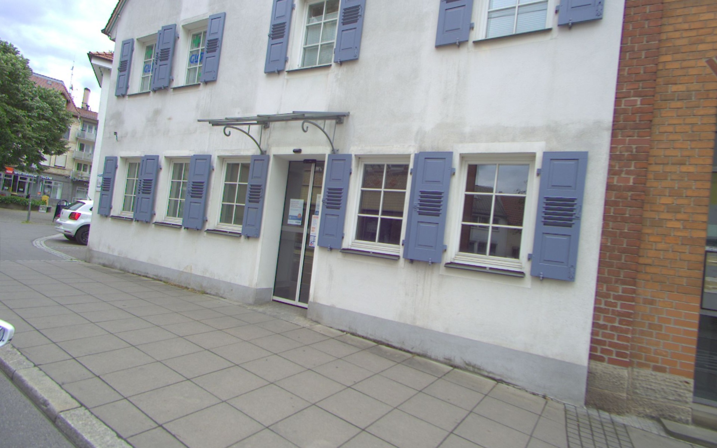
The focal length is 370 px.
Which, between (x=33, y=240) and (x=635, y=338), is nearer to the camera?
(x=635, y=338)

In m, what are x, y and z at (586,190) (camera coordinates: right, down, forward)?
(2.36, -0.44, 3.85)

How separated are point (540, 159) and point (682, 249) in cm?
160

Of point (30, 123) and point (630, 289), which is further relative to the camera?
point (30, 123)

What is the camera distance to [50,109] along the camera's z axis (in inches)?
1382

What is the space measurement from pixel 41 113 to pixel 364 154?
132 feet

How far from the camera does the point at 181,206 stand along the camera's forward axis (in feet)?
24.7

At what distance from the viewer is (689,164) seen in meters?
3.72

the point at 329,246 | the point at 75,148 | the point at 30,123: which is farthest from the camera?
the point at 75,148

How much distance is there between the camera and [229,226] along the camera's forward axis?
22.2 ft

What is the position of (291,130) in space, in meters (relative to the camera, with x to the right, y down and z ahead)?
(-1.11, -1.62, 5.97)

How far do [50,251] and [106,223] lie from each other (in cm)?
302

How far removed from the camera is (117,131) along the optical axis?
28.1 feet

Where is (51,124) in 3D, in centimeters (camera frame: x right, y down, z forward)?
(-3049, -1045, 3637)

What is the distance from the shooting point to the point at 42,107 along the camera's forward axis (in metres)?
32.3

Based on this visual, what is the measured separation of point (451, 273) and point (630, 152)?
2247 millimetres

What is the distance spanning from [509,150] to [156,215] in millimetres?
6799

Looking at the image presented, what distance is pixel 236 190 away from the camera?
285 inches

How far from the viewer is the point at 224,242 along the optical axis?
6.54m

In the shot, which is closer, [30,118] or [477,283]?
[477,283]

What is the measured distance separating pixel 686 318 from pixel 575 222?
134 centimetres

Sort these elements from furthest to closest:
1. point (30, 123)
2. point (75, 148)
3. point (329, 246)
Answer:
point (75, 148)
point (30, 123)
point (329, 246)

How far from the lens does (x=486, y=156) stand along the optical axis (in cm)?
458
